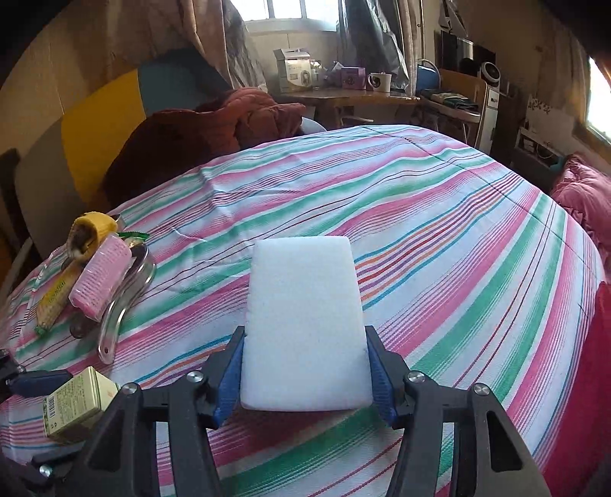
Planning a pinch grasp: is the white sponge narrower than the 12cm finger gap? Yes or no? Yes.
In this picture, how far from the camera is the white sponge? About 10.7cm.
